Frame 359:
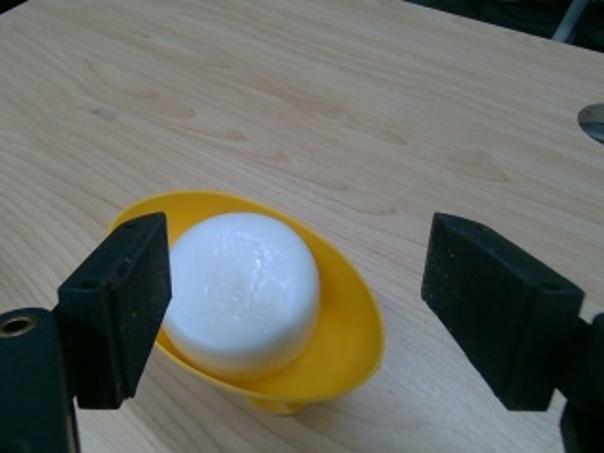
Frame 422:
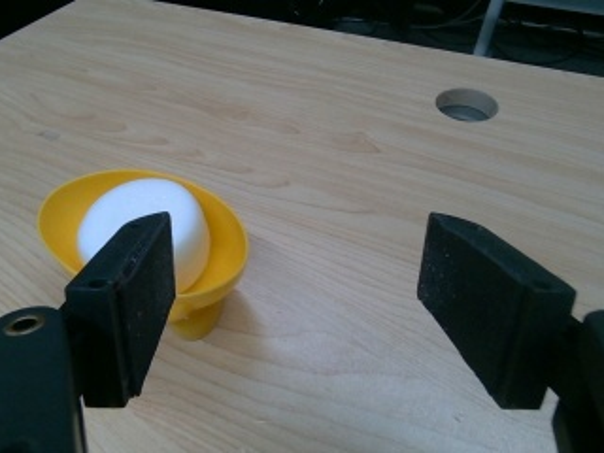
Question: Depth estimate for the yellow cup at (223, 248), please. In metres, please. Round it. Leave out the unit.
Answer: 0.21

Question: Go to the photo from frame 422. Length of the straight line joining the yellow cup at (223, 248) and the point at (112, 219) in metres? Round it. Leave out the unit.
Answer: 0.06

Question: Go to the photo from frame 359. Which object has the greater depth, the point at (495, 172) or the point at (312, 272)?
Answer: point at (495, 172)

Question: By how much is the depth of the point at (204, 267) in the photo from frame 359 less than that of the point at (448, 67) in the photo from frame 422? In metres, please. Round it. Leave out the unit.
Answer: 0.24

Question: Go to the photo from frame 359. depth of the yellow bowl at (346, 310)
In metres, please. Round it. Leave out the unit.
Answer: 0.17

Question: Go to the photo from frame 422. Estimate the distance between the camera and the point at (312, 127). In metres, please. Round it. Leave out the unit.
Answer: 0.35

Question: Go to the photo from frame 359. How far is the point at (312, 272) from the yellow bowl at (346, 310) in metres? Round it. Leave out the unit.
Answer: 0.02

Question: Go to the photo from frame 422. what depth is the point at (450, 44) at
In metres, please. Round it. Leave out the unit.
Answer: 1.67

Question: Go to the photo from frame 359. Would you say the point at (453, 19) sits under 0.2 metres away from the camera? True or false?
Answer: False

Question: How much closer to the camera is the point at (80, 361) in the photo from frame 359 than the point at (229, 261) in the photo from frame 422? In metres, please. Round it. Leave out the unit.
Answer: 0.14

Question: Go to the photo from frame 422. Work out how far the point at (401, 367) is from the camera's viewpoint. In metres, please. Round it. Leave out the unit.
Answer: 0.22

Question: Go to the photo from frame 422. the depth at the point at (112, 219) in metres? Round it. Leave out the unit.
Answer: 0.20

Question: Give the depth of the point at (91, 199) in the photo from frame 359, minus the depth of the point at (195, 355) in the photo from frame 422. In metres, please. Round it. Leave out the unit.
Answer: 0.04

